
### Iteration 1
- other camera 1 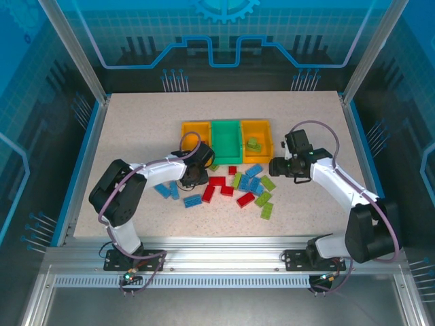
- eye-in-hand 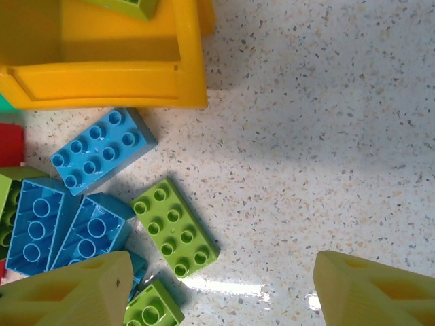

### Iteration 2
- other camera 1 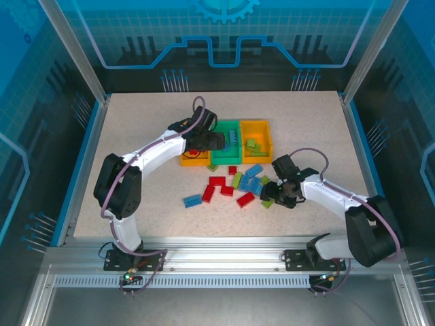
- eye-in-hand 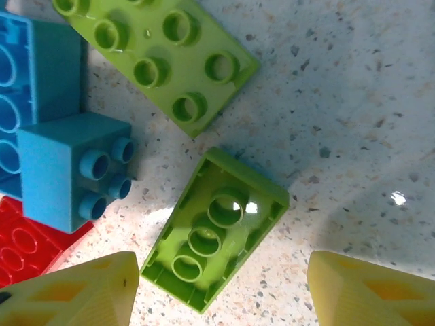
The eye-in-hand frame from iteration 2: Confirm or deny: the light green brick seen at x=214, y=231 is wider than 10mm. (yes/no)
yes

